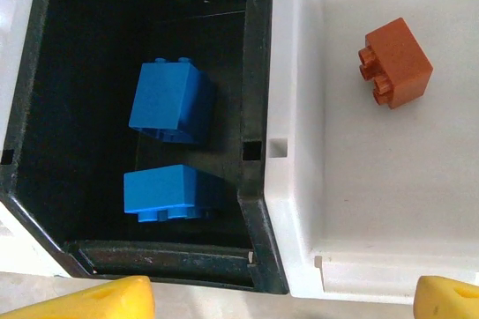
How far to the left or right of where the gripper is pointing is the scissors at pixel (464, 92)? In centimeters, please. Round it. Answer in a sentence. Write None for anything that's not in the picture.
None
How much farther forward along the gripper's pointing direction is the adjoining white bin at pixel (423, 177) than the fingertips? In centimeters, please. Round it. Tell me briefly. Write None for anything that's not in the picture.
Around 9 centimeters to go.
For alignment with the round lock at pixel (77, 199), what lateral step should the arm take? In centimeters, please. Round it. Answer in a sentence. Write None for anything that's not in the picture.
None
